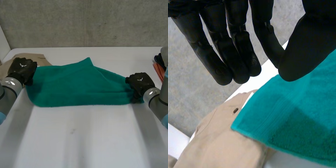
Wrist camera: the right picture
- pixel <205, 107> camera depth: 0.60 m.
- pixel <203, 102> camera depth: 0.60 m.
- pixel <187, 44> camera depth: 0.54 m.
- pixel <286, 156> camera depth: 0.20 m.
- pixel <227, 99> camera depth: 0.62 m.
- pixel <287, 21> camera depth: 0.63 m.
